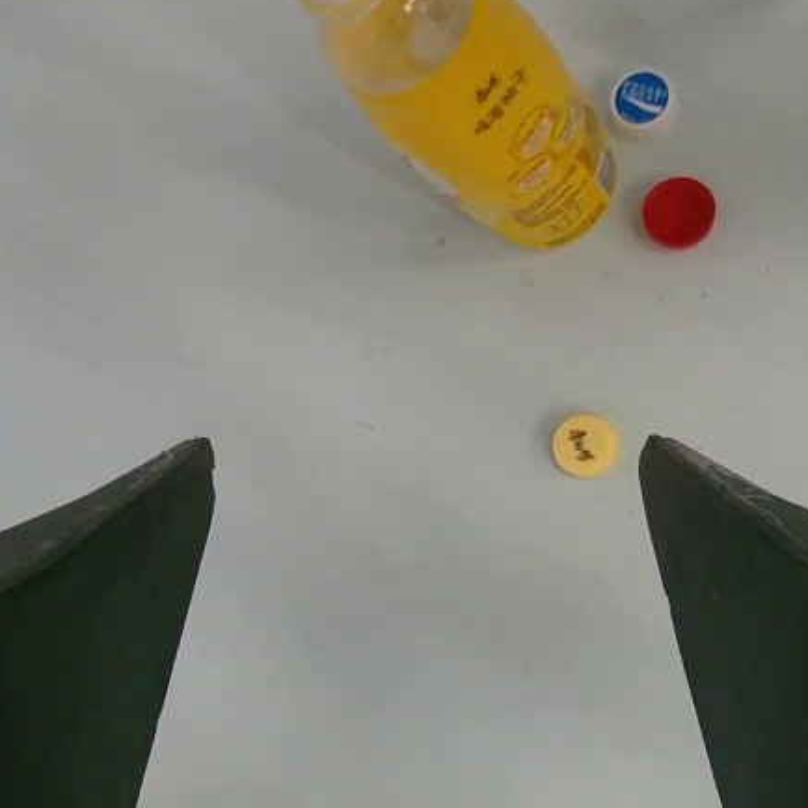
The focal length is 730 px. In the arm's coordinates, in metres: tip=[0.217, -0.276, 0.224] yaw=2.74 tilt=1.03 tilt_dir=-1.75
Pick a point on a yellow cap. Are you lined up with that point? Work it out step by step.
Yellow cap: at (585, 436)
Where the gripper would land if it went straight down: (585, 447)
Offset right in the image ≈ 0.000 m
Offset up in the image ≈ 0.004 m
Image right, in the arm's axes = (cos(yaw), sin(yaw)) = (cos(2.74), sin(2.74)) = (-0.920, 0.391)
Image up, in the arm's axes = (-sin(yaw), cos(yaw)) = (-0.391, -0.920)
Move = offset right * image right + offset up * image up = 0.000 * (-0.920, 0.391) + 0.004 * (-0.391, -0.920) = (-0.002, -0.004) m
Target = tip + move = (0.217, -0.276) + (-0.002, -0.004) = (0.215, -0.280) m
Length of the move = sqrt((-0.002)^2 + (-0.004)^2) = 0.004 m
Lined up (within 0.02 m)? 0.004 < 0.02, so yes
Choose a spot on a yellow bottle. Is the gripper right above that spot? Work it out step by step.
Yellow bottle: at (453, 71)
Where the gripper would land if it went straight down: (585, 447)
Offset right in the image ≈ -0.008 m
Offset up in the image ≈ 0.106 m
Image right, in the arm's axes = (cos(yaw), sin(yaw)) = (cos(2.74), sin(2.74)) = (-0.920, 0.391)
Image up, in the arm's axes = (-sin(yaw), cos(yaw)) = (-0.391, -0.920)
Move = offset right * image right + offset up * image up = -0.008 * (-0.920, 0.391) + 0.106 * (-0.391, -0.920) = (-0.034, -0.101) m
Target = tip + move = (0.217, -0.276) + (-0.034, -0.101) = (0.183, -0.377) m
Length of the move = sqrt((-0.034)^2 + (-0.101)^2) = 0.107 m
Lined up (within 0.02 m)? 0.107 >= 0.02, so no
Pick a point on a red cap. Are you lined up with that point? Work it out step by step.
Red cap: at (680, 203)
Where the gripper would land if it went straight down: (585, 447)
Offset right in the image ≈ 0.048 m
Offset up in the image ≈ 0.110 m
Image right, in the arm's axes = (cos(yaw), sin(yaw)) = (cos(2.74), sin(2.74)) = (-0.920, 0.391)
Image up, in the arm's axes = (-sin(yaw), cos(yaw)) = (-0.391, -0.920)
Move = offset right * image right + offset up * image up = 0.048 * (-0.920, 0.391) + 0.110 * (-0.391, -0.920) = (-0.087, -0.082) m
Target = tip + move = (0.217, -0.276) + (-0.087, -0.082) = (0.130, -0.358) m
Length of the move = sqrt((-0.087)^2 + (-0.082)^2) = 0.120 m
Lined up (within 0.02 m)? 0.120 >= 0.02, so no
